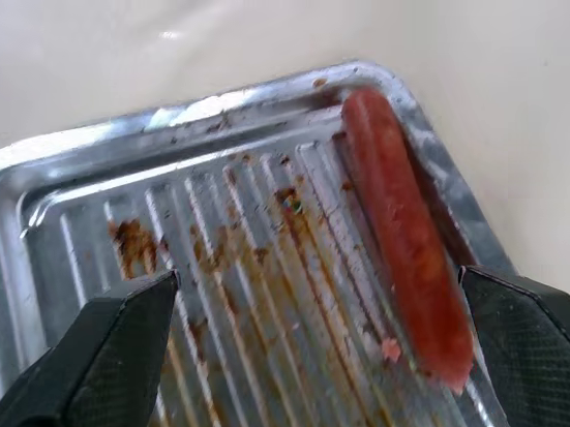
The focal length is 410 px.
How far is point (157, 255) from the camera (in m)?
0.14
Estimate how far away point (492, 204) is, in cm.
16.1
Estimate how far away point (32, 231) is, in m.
0.13
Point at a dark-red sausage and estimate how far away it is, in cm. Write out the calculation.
Location: (407, 233)
Edge pixels: (356, 88), (460, 392)
Size in the image = √((460 − 356)² + (392 − 88)²) = 321 px
Real size ≈ 11.4 cm
Depth = focal length × real size / size in the image = 410 × 11.4 / 321 = 14.6 cm
